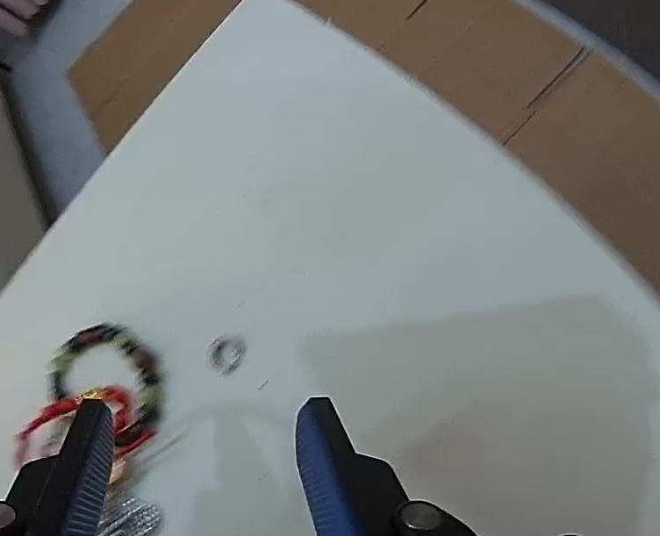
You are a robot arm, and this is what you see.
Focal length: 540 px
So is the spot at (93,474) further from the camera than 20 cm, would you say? no
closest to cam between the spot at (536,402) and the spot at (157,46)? spot at (536,402)
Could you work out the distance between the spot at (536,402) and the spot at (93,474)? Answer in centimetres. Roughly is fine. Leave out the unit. 12
